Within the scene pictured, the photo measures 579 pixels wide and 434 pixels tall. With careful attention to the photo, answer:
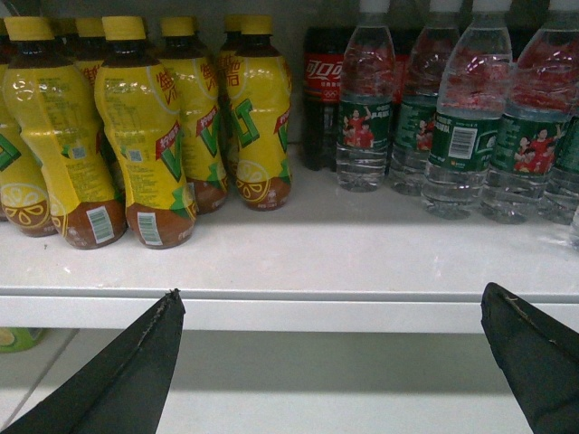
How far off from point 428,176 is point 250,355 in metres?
0.366

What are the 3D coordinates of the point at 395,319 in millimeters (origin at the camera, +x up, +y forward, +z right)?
(-80, 312, 84)

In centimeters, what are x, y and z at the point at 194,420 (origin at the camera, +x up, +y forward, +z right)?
(-25.2, 46.9, -13.4)

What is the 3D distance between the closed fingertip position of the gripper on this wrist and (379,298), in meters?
0.226

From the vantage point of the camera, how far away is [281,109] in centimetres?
37.6

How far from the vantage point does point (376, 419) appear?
471 millimetres

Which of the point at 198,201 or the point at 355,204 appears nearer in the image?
the point at 198,201

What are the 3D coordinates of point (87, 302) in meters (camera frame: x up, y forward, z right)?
(-0.065, 0.311, -0.180)

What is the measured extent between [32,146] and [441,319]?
0.380 meters

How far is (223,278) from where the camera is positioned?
0.328 metres

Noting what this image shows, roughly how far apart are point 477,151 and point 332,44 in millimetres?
214

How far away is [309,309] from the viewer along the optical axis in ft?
1.015

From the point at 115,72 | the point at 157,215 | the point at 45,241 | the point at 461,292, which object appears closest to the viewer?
the point at 115,72

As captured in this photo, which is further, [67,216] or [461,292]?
[67,216]

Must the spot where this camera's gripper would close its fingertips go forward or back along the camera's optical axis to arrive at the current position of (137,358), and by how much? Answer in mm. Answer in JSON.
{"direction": "back", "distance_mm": 26}

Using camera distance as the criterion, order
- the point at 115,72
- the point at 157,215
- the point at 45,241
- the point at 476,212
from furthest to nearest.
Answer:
the point at 476,212
the point at 45,241
the point at 157,215
the point at 115,72

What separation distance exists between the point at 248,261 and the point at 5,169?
246 mm

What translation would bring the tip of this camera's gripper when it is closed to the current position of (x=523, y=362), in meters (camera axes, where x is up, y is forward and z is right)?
(-0.009, -0.015, 0.044)

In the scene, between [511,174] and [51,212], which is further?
[511,174]

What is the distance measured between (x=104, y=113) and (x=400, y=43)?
1.076 ft

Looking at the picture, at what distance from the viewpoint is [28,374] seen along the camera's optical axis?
0.518 meters

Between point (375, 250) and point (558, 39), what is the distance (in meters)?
0.252

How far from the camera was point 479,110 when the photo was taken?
35.3cm

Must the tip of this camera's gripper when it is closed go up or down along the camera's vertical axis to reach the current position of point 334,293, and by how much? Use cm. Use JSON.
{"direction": "down", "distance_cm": 3.5}

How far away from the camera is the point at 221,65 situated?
0.370m

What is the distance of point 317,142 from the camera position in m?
0.513

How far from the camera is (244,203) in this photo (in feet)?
1.480
